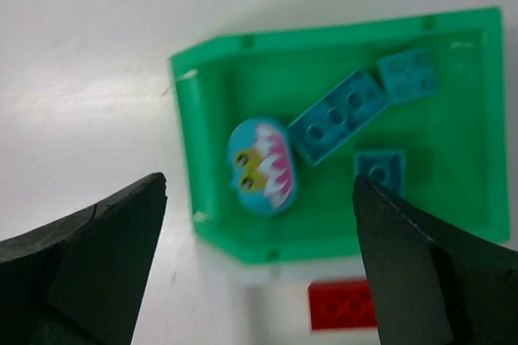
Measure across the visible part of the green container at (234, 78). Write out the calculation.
Actual span ≈ 17.9 cm
Edges: (186, 153), (503, 123)
Span in pixels = √((503 − 186)² + (153 − 123)²) = 318 px
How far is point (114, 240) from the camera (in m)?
0.104
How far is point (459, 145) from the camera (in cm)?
22.6
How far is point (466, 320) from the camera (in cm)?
6.2
